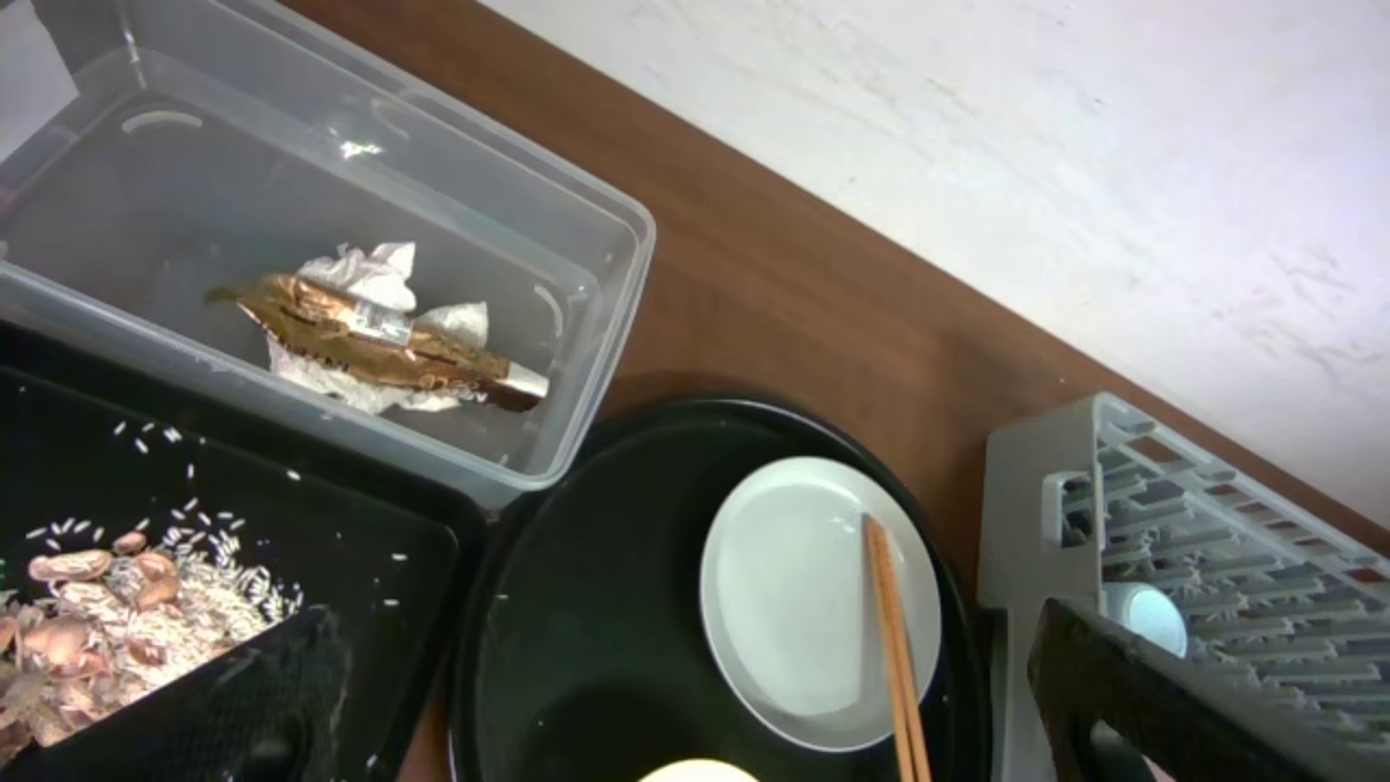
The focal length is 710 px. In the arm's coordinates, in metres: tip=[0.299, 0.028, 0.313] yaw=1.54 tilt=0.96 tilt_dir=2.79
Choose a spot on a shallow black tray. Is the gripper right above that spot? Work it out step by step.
Shallow black tray: at (596, 698)
Where the gripper would land: (433, 698)
Error right in the picture ≈ 0.091 m
Error up in the picture ≈ 0.003 m
Picture right, in the arm's axes = (cos(yaw), sin(yaw)) = (cos(1.54), sin(1.54)) = (0.031, 1.000)
Picture up, in the arm's axes = (-sin(yaw), cos(yaw)) = (-1.000, 0.031)
Move = error right × picture right + error up × picture up = 0.091 × (0.031, 1.000) + 0.003 × (-1.000, 0.031) = (0.000, 0.091) m
New position = tip + move = (0.299, 0.028) + (0.000, 0.091) = (0.299, 0.119) m
Length of the move = √(0.000² + 0.091²) = 0.091 m
Lined up (within 0.02 m)? 0.091 ≥ 0.02, so no
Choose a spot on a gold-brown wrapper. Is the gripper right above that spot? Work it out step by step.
Gold-brown wrapper: at (331, 326)
Where the gripper would land: (433, 698)
Error right in the picture ≈ -0.083 m
Error up in the picture ≈ 0.175 m
Picture right, in the arm's axes = (cos(yaw), sin(yaw)) = (cos(1.54), sin(1.54)) = (0.031, 1.000)
Picture up, in the arm's axes = (-sin(yaw), cos(yaw)) = (-1.000, 0.031)
Move = error right × picture right + error up × picture up = -0.083 × (0.031, 1.000) + 0.175 × (-1.000, 0.031) = (-0.178, -0.078) m
New position = tip + move = (0.299, 0.028) + (-0.178, -0.078) = (0.121, -0.050) m
Length of the move = √((-0.178)² + (-0.078)²) = 0.194 m
Lined up (within 0.02 m)? 0.194 ≥ 0.02, so no
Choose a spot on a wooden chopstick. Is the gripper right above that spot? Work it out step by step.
Wooden chopstick: at (885, 576)
Where the gripper would land: (433, 698)
Error right in the picture ≈ 0.291 m
Error up in the picture ≈ 0.085 m
Picture right, in the arm's axes = (cos(yaw), sin(yaw)) = (cos(1.54), sin(1.54)) = (0.031, 1.000)
Picture up, in the arm's axes = (-sin(yaw), cos(yaw)) = (-1.000, 0.031)
Move = error right × picture right + error up × picture up = 0.291 × (0.031, 1.000) + 0.085 × (-1.000, 0.031) = (-0.076, 0.294) m
New position = tip + move = (0.299, 0.028) + (-0.076, 0.294) = (0.223, 0.322) m
Length of the move = √((-0.076)² + 0.294²) = 0.304 m
Lined up (within 0.02 m)? 0.304 ≥ 0.02, so no
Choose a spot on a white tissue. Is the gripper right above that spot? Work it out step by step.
White tissue: at (363, 274)
Where the gripper would land: (433, 698)
Error right in the picture ≈ -0.074 m
Error up in the picture ≈ 0.209 m
Picture right, in the arm's axes = (cos(yaw), sin(yaw)) = (cos(1.54), sin(1.54)) = (0.031, 1.000)
Picture up, in the arm's axes = (-sin(yaw), cos(yaw)) = (-1.000, 0.031)
Move = error right × picture right + error up × picture up = -0.074 × (0.031, 1.000) + 0.209 × (-1.000, 0.031) = (-0.211, -0.068) m
New position = tip + move = (0.299, 0.028) + (-0.211, -0.068) = (0.088, -0.040) m
Length of the move = √((-0.211)² + (-0.068)²) = 0.222 m
Lined up (within 0.02 m)? 0.222 ≥ 0.02, so no
